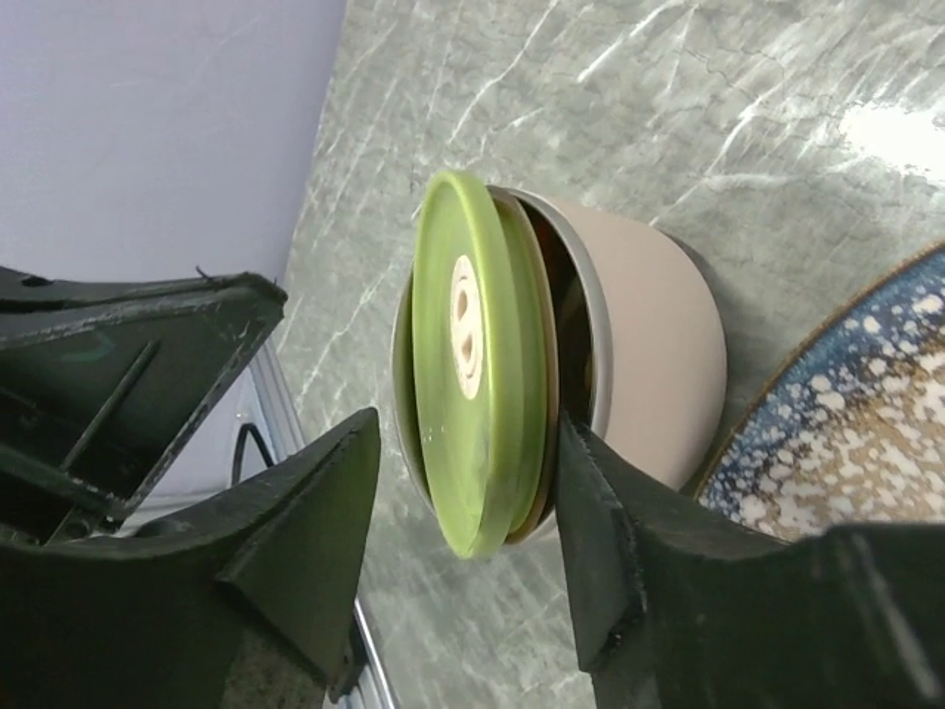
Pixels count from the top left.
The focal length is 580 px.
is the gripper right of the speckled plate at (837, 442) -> no
